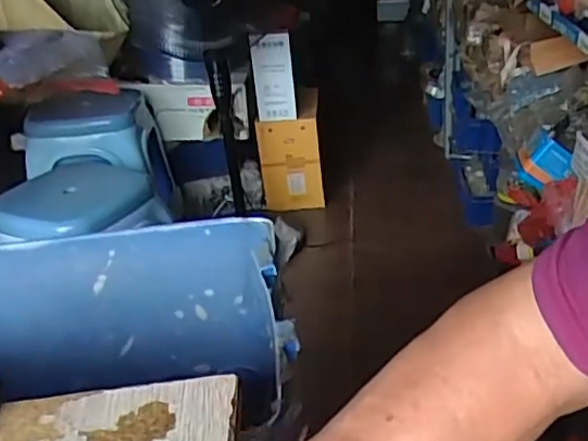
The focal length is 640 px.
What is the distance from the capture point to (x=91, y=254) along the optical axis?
2.770ft

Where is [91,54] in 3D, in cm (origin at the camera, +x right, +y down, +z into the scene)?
(-51.3, -42.9, 175.8)

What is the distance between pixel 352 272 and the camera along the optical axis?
1.888 metres

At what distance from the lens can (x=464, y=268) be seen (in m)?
2.043

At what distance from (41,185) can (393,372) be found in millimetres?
1429

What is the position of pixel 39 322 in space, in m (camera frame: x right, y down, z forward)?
(-0.324, 0.132, 0.891)

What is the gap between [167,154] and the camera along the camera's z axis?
2157mm

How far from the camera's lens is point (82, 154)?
1.786 m

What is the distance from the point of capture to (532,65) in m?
1.409

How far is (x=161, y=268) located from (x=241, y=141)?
52.45 inches

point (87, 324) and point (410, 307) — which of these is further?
point (410, 307)

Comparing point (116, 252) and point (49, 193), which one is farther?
point (49, 193)

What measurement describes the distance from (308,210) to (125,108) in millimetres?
737

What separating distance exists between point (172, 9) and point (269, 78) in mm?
473

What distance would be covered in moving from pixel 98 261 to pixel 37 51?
881mm

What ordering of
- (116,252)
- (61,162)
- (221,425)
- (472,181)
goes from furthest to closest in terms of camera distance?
(472,181), (61,162), (116,252), (221,425)

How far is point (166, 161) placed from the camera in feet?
7.105

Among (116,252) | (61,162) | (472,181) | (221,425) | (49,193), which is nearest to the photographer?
(221,425)

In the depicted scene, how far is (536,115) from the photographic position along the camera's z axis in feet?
4.546

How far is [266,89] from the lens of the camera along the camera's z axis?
2.124m

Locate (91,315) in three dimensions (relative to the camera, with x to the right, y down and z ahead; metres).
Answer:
(-0.260, 0.125, 0.891)

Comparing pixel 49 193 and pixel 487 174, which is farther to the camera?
pixel 487 174

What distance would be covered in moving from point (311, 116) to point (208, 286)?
150.1 cm
